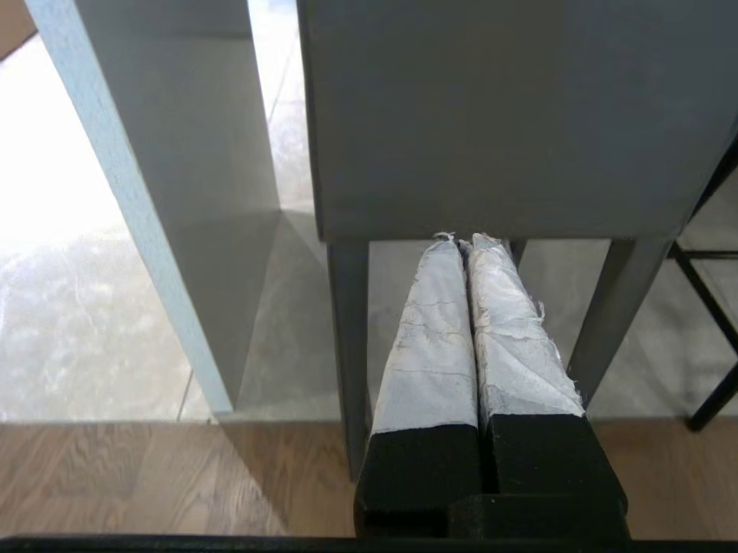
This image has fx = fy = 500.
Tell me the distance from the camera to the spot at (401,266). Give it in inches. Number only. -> 46.4
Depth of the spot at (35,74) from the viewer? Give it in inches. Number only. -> 71.5
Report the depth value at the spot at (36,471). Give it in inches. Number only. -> 33.6
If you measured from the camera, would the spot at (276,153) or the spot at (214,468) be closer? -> spot at (214,468)
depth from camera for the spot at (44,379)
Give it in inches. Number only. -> 38.5
